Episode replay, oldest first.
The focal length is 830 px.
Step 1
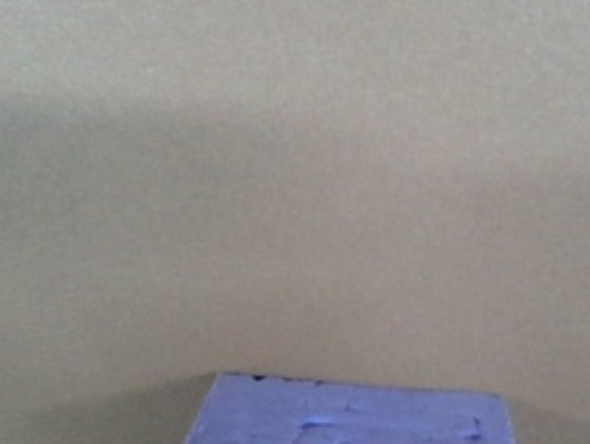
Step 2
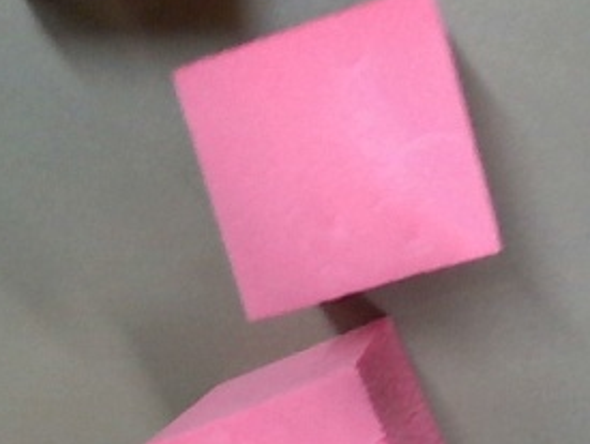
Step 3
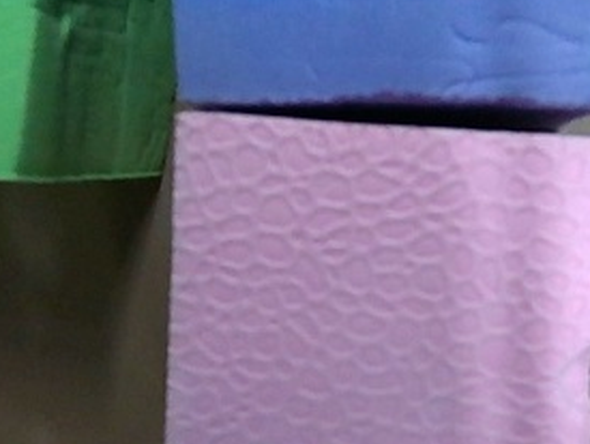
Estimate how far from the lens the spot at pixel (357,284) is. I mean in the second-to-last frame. The range from the camera to the spot at pixel (357,284) is 7 inches.
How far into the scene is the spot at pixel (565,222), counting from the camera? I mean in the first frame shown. Relative to the camera, the spot at pixel (565,222) sits at a depth of 6 inches.
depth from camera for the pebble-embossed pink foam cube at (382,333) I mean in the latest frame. The picture puts the pebble-embossed pink foam cube at (382,333) at a depth of 4 inches.
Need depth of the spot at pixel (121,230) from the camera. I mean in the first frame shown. The distance between the camera and the spot at pixel (121,230) comes out to 7 inches.
